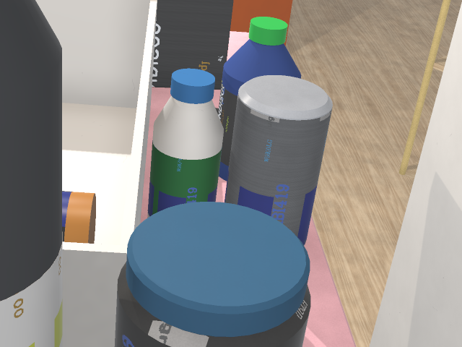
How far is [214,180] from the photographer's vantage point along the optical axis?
1.813 ft

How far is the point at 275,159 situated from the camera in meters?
0.519

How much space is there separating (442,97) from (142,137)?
69.3 centimetres

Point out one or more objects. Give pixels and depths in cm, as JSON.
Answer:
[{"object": "jar", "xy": [213, 280], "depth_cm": 29.2}]

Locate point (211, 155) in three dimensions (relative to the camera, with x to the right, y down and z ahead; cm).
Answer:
(-1.3, -1.3, 53.5)

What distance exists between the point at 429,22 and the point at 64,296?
3011mm

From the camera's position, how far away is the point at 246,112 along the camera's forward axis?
0.516 m

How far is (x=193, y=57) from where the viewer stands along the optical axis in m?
0.794

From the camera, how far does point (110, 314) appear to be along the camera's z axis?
14.69 inches

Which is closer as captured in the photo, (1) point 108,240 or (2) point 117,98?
(1) point 108,240

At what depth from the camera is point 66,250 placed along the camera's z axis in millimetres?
352

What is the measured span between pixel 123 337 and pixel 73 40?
45.8 cm

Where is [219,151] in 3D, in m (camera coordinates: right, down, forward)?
(-0.008, -0.016, 0.544)

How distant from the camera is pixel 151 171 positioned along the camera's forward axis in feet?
1.812

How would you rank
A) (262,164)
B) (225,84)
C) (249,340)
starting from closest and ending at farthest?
(249,340)
(262,164)
(225,84)

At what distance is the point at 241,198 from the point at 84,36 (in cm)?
26.3

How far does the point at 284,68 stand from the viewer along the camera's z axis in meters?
0.611

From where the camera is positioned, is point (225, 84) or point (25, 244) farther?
point (225, 84)
